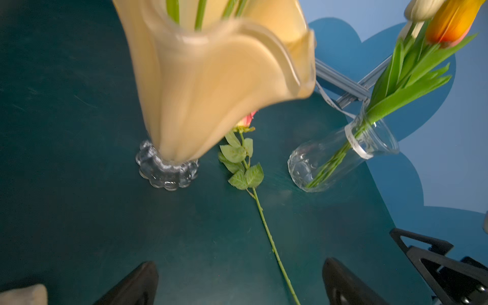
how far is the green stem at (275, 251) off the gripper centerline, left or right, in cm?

That's 5.9 cm right.

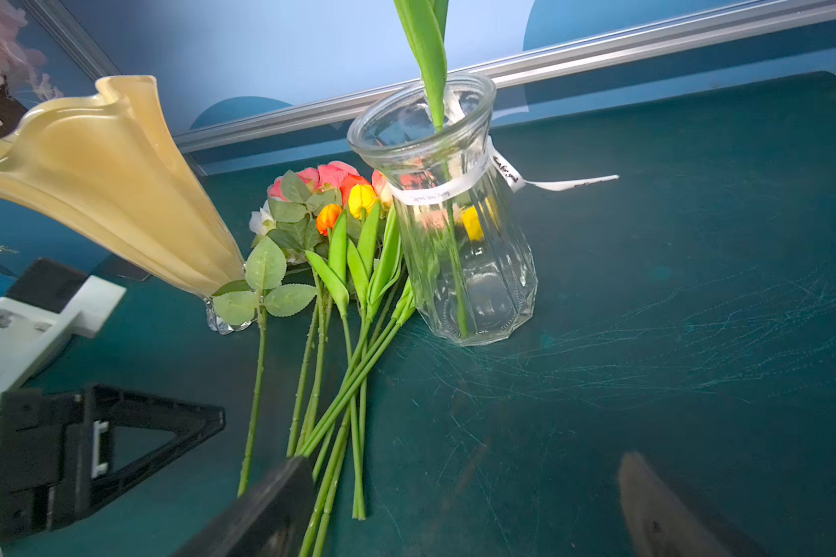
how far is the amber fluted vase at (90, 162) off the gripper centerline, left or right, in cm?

That's 28.7 cm left.

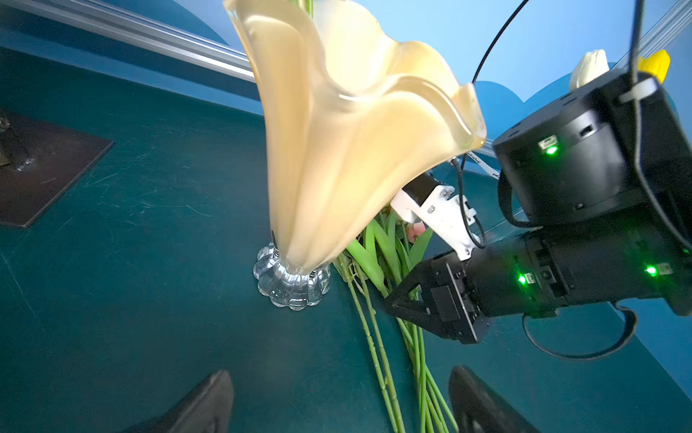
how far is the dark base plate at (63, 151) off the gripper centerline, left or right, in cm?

That's 30.4 cm left.

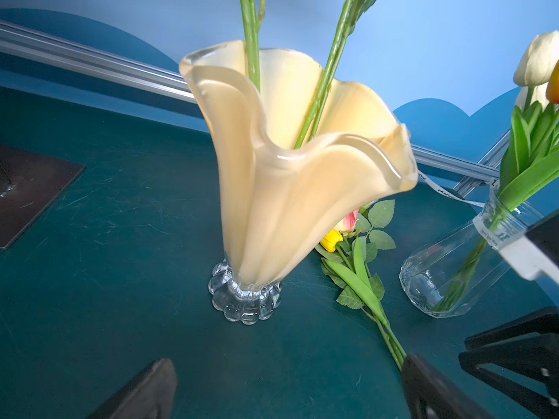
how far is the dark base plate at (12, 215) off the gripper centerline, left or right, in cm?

That's 29.2 cm left.

